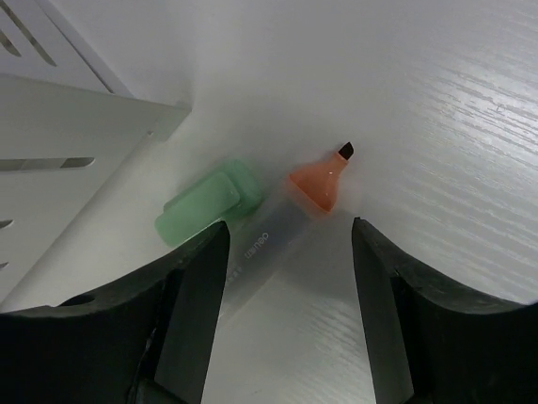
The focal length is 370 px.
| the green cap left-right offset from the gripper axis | left 2.6 cm |
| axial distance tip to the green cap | 1.2 cm |
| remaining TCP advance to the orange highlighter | 0.8 cm |
